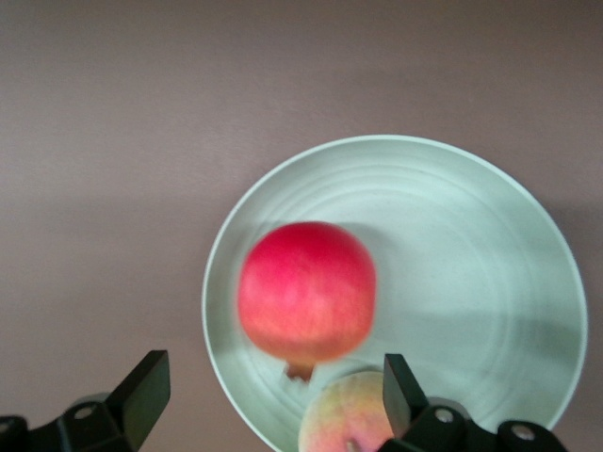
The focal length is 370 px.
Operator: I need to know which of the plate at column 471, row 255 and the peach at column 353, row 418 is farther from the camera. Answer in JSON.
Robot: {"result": "plate"}
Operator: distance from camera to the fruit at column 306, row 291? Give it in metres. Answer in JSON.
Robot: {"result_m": 0.178}
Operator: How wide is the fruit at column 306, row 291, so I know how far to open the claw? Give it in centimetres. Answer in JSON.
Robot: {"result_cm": 7.8}
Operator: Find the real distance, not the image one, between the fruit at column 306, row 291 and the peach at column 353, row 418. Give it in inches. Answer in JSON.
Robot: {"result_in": 3.1}
